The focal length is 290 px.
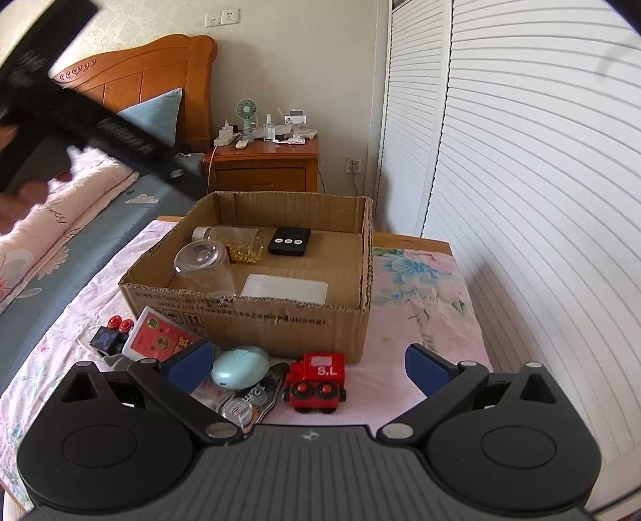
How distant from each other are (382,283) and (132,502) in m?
0.379

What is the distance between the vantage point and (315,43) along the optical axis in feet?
3.677

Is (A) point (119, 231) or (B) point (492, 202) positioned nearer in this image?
(B) point (492, 202)

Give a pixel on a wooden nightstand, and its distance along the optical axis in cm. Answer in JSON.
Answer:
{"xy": [265, 160], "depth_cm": 111.8}

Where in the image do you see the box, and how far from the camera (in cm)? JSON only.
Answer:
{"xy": [281, 321], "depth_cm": 25.3}

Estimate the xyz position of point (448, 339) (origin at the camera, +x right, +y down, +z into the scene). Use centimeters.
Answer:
(15.2, 7.1, 30.1)

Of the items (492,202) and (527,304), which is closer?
(527,304)

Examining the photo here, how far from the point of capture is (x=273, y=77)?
1.227m

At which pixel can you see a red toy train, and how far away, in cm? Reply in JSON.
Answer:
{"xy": [319, 381], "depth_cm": 24.3}

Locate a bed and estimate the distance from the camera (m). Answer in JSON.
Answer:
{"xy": [60, 249], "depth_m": 0.615}

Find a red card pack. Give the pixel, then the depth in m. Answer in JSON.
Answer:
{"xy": [160, 337], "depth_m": 0.253}

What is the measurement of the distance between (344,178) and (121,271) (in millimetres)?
1368

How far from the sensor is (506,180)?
15.97 inches

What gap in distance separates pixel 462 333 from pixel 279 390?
21.3 cm

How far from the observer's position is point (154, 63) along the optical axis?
3.390 feet

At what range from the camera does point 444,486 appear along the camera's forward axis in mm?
39

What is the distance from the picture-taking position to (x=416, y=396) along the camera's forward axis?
25.0 centimetres

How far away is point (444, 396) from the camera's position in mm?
68

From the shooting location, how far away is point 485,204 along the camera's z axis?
48.3cm

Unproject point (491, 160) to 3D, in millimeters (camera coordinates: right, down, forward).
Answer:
(331, -208, 443)

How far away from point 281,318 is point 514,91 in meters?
0.495

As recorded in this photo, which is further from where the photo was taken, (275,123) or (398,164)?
(275,123)

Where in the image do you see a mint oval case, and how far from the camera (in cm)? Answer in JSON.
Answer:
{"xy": [240, 367], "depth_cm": 24.4}
